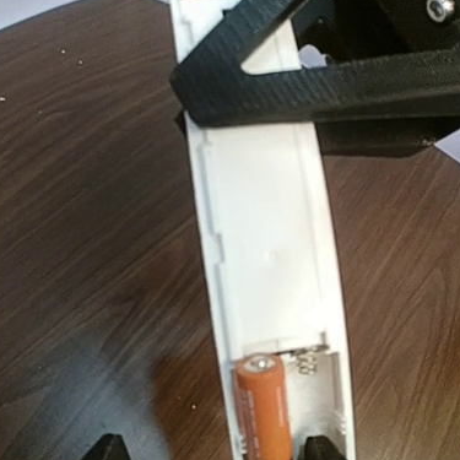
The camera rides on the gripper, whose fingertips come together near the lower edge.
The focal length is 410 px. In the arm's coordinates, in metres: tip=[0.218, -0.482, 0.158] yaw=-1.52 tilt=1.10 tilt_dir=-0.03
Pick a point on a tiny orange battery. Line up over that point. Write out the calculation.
Tiny orange battery: at (261, 389)
Where the gripper would land: (215, 455)
Gap right in the image ≈ 0.006 m
Gap up in the image ≈ 0.011 m
Image right, in the arm's axes = (cos(yaw), sin(yaw)) = (cos(-1.52), sin(-1.52)) = (0.051, -0.999)
Image up, in the arm's axes = (-sin(yaw), cos(yaw)) = (0.999, 0.051)
Move = gap right × image right + gap up × image up = 0.006 × (0.051, -0.999) + 0.011 × (0.999, 0.051) = (0.011, -0.005) m
New position = tip + move = (0.218, -0.482) + (0.011, -0.005) = (0.229, -0.487) m
Distance to move = √(0.011² + (-0.005)²) = 0.012 m
Lined up before moving (within 0.02 m)? 0.012 < 0.02, so yes
